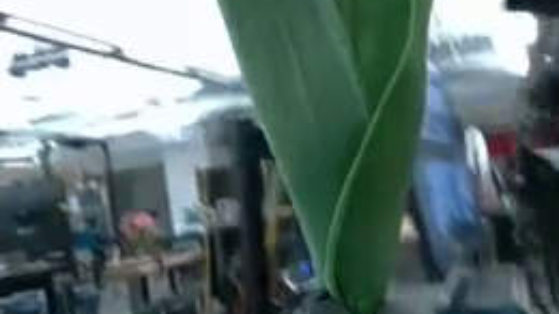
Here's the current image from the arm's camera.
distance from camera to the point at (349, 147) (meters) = 0.10
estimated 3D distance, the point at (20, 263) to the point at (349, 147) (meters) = 4.46
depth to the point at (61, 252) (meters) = 4.36
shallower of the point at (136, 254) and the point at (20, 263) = point at (20, 263)
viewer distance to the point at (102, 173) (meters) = 5.25
